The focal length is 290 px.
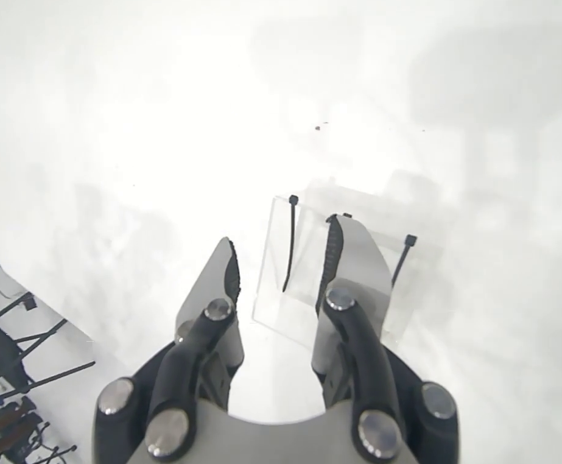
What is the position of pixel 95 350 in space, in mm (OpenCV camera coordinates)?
(-1532, 986, 2235)

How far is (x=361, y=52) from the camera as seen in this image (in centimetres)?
15.5

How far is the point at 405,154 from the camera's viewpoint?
159 millimetres

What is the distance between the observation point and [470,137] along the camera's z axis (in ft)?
0.469

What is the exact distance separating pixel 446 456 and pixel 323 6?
0.202 metres

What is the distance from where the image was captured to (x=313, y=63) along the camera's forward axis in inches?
6.63

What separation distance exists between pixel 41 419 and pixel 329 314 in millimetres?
4983

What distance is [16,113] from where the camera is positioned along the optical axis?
342mm

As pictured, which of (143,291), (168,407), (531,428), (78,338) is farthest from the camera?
(78,338)

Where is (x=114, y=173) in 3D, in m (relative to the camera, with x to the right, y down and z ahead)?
(-0.168, -0.060, 0.284)

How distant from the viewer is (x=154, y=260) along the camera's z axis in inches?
11.48

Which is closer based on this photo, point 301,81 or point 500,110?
point 500,110

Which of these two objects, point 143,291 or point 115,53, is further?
point 143,291

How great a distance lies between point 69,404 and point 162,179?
3.927 meters

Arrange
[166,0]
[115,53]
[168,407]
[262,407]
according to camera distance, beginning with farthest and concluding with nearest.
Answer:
1. [262,407]
2. [115,53]
3. [166,0]
4. [168,407]

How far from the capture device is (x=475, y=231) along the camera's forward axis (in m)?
0.153

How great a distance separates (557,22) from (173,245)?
0.287 meters

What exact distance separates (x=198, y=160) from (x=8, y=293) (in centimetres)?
356.5

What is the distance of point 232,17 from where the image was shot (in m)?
0.184

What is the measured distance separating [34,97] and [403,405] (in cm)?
43.8

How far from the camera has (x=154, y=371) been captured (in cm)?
7.6

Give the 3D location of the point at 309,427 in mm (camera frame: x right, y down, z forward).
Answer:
(7, 43, 58)

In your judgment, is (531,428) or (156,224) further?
(156,224)
